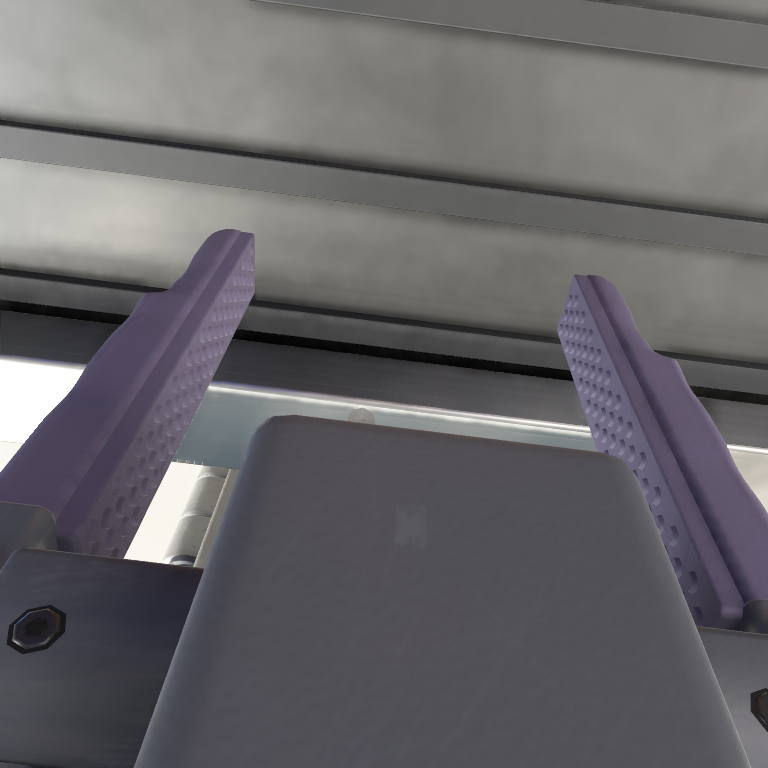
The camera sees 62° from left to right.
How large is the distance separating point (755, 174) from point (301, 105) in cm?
21.4

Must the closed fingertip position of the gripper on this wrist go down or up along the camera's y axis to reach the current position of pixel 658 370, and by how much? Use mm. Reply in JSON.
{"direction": "down", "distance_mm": 24}

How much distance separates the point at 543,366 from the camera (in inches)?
14.00

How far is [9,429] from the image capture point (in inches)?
13.71

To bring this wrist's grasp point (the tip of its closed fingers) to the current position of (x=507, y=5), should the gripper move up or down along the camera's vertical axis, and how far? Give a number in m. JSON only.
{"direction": "up", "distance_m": 0.127}

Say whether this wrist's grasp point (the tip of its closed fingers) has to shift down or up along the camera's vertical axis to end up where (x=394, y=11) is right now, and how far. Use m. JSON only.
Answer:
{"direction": "up", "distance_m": 0.126}

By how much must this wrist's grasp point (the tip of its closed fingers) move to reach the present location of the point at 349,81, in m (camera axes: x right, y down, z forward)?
(-0.022, -0.109, 0.119)

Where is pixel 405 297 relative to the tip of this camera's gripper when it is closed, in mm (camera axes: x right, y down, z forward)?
(5, -20, 178)

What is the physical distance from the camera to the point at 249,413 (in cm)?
33.3

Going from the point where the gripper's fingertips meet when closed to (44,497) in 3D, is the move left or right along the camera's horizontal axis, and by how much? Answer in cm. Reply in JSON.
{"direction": "left", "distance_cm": 5.0}

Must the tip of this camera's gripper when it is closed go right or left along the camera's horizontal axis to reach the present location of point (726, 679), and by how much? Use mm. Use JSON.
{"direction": "right", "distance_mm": 25}

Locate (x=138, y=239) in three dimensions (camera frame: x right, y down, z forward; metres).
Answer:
(-0.129, -0.076, 0.334)

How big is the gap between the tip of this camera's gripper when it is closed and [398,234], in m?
0.166

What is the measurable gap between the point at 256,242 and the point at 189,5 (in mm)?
107

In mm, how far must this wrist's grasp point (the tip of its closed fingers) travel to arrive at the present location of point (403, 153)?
158

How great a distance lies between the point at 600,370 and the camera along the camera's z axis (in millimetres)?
133

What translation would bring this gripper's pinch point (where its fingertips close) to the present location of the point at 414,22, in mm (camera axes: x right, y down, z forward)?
(6, -127, 104)

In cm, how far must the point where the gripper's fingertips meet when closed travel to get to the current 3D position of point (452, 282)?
17.6

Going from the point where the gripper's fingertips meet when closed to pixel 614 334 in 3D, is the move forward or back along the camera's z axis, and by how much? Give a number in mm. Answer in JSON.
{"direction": "back", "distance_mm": 29}

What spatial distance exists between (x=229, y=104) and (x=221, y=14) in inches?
1.42
